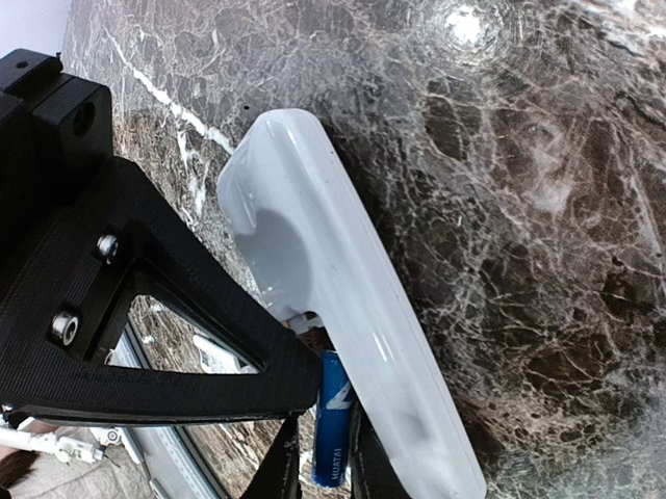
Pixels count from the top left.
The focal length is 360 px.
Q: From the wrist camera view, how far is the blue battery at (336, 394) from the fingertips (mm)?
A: The separation between the fingertips and the blue battery at (336, 394) measures 13 mm.
